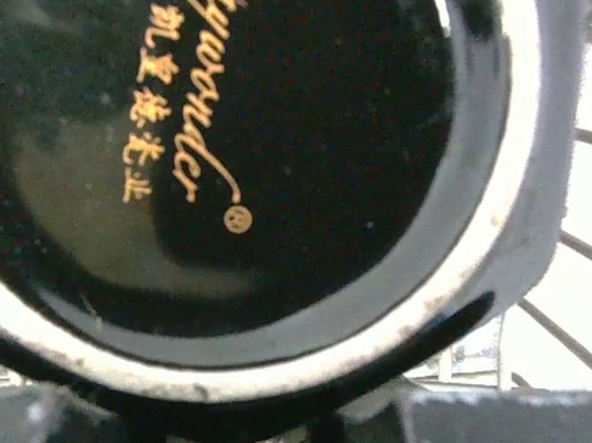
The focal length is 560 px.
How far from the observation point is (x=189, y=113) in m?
0.064

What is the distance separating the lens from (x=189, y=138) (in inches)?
2.53

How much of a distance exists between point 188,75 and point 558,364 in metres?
0.188

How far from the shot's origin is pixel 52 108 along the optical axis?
0.206 feet

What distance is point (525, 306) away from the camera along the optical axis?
0.638 feet

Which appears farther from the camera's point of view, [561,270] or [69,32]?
[561,270]

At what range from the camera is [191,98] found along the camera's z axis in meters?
0.064

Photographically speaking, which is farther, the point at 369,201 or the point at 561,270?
the point at 561,270

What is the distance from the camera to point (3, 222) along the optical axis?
0.211 ft

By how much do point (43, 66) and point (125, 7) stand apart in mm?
12

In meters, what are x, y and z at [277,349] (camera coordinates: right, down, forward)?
(-0.002, 0.015, 0.066)

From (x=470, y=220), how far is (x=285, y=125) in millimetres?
25

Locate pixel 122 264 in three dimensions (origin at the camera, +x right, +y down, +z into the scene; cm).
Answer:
(-2.1, 0.5, 6.5)

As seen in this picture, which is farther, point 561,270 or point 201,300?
point 561,270

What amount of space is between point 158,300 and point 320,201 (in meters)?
0.023

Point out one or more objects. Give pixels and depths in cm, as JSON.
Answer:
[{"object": "black mug", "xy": [181, 109], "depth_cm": 6.4}]

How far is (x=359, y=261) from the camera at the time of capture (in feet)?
0.224

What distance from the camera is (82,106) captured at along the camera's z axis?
2.48 inches
